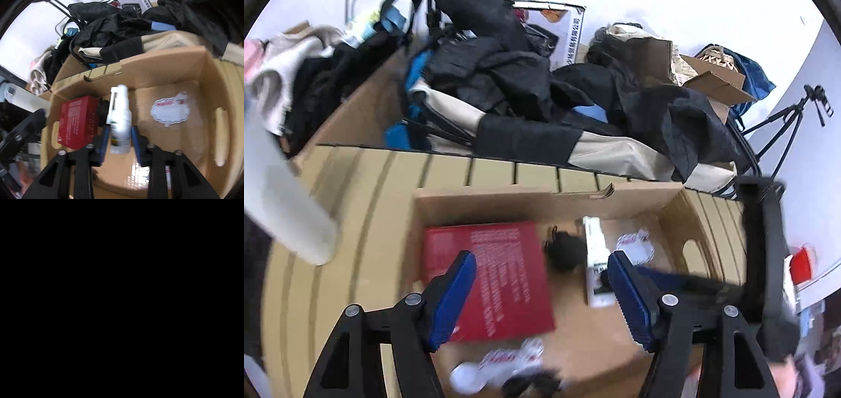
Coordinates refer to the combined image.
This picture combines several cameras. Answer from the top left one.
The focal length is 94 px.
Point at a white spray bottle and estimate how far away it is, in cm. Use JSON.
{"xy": [120, 116], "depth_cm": 12.5}
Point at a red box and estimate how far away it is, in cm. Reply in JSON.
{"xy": [77, 121], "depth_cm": 15.9}
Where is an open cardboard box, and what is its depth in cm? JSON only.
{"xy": [168, 61], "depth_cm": 9.8}
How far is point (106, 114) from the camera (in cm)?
15.5
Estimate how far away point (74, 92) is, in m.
0.176
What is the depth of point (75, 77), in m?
0.295
